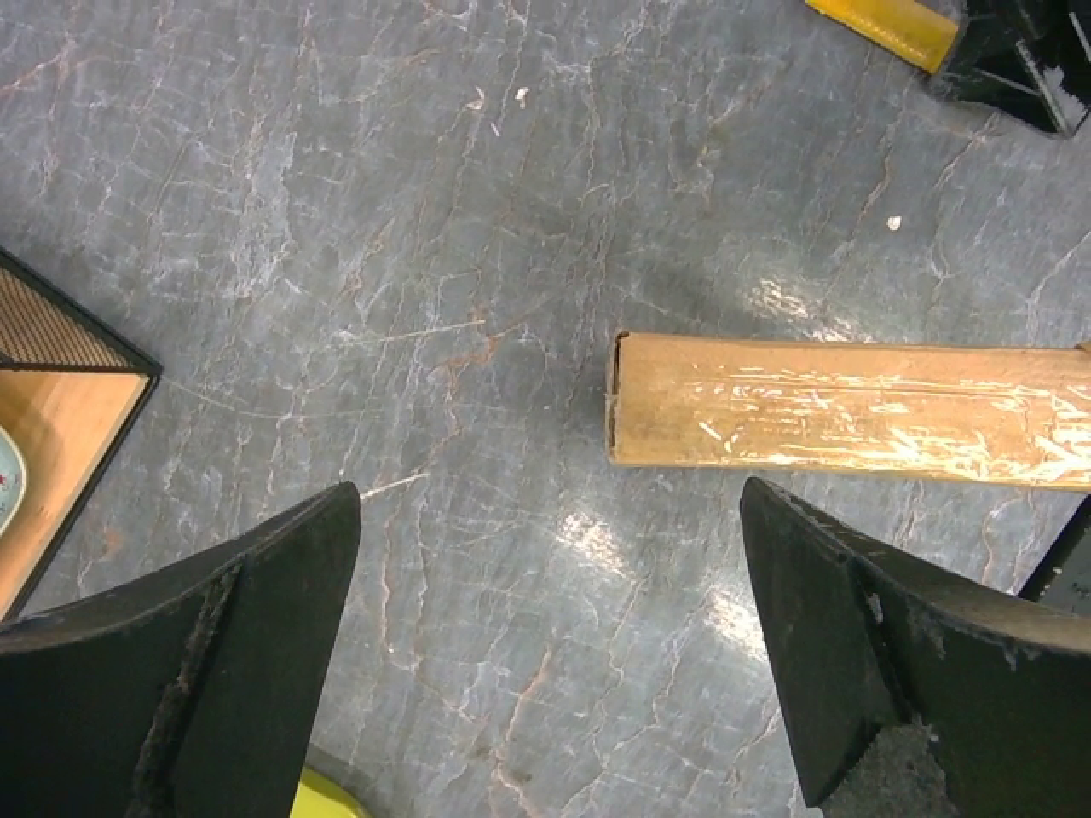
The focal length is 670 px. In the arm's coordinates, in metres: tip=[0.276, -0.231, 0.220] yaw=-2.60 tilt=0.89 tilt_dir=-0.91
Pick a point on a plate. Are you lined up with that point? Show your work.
Plate: pixel (12, 467)
Spot straight below the gripper: (612, 447)
Offset right in the picture ≈ -0.330 m
Offset up in the picture ≈ -0.010 m
Picture right, in the arm's axes = (cos(yaw), sin(yaw)) = (cos(-2.60), sin(-2.60)) = (-0.857, -0.516)
Picture up, in the arm's axes = (-sin(yaw), cos(yaw)) = (0.516, -0.857)
Move = offset right × picture right + offset up × picture up = -0.330 × (-0.857, -0.516) + (-0.010) × (0.516, -0.857) = (0.278, 0.179) m
Goal = tip + move = (0.276, -0.231) + (0.278, 0.179) = (0.554, -0.052) m
Length of the move = √(0.278² + 0.179²) = 0.331 m
Lined up (within 0.02 m)? 0.331 ≥ 0.02, so no
